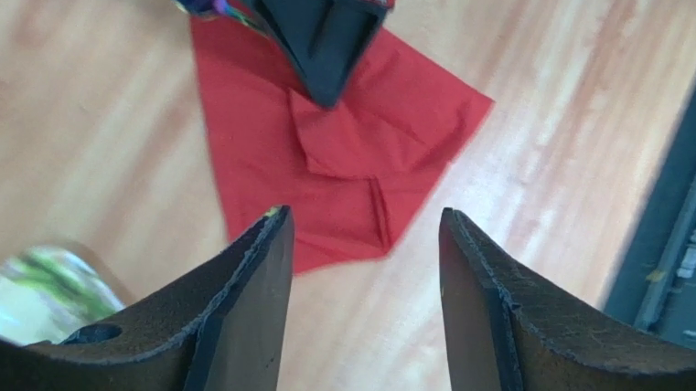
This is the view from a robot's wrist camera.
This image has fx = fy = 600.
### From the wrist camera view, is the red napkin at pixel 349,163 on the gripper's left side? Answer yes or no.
yes

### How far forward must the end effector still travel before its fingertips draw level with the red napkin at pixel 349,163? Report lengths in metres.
That'd be 0.128 metres.

